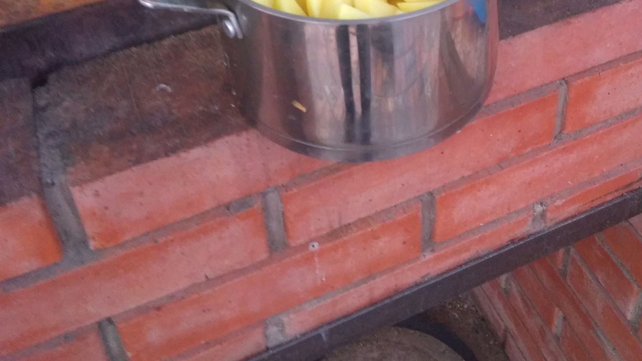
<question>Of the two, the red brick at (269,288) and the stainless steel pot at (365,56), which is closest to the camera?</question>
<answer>stainless steel pot</answer>
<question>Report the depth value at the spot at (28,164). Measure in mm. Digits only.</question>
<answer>924</answer>
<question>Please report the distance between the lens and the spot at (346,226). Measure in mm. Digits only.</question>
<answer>1093</answer>
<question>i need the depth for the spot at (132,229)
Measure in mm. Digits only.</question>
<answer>969</answer>
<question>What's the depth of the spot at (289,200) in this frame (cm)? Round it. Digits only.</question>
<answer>103</answer>
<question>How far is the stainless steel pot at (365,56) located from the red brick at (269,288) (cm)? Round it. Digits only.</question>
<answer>34</answer>
